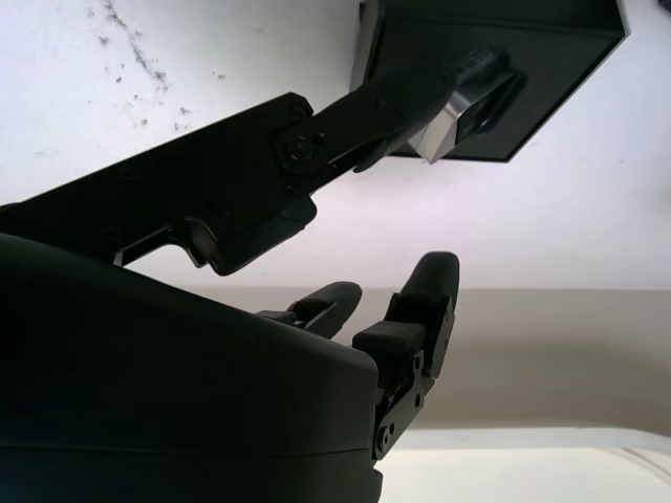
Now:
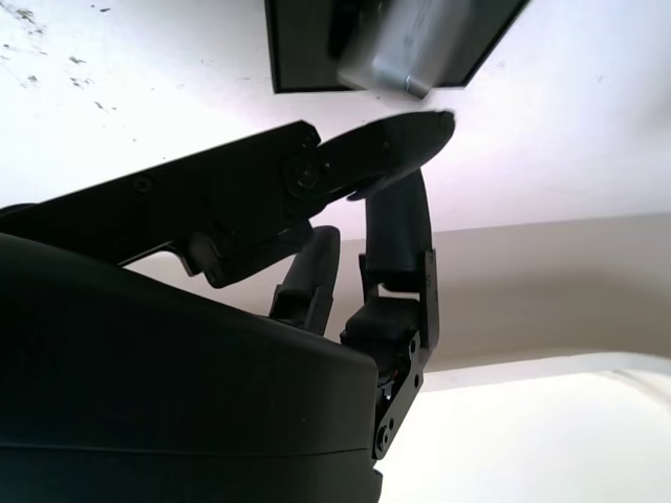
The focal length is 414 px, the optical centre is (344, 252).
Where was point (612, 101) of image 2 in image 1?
[621, 183]
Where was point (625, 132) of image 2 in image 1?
[632, 212]
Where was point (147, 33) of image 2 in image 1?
[246, 95]
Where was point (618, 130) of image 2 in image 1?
[625, 209]
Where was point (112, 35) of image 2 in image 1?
[219, 94]
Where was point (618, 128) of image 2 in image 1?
[625, 208]
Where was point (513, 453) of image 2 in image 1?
out of view
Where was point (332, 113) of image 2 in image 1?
[378, 171]
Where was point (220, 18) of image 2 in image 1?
[306, 89]
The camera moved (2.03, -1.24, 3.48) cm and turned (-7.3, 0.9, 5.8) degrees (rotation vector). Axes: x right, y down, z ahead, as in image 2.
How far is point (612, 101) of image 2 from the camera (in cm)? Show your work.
Same point in image 1: (621, 183)
Lens distortion: small
Without the rotation = (621, 183) rotated by (7.3, -0.9, -5.8) degrees = (610, 100)
Parallax in x = 610 − 612 = -2 px, too small to triangulate
Estimated depth ≈ 30.4 cm
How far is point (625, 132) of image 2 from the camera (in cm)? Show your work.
Same point in image 1: (632, 212)
Lens distortion: small
Without the rotation = (632, 212) rotated by (7.3, -0.9, -5.8) degrees = (621, 129)
Parallax in x = 621 − 625 = -4 px, too small to triangulate
Estimated depth ≈ 36.6 cm
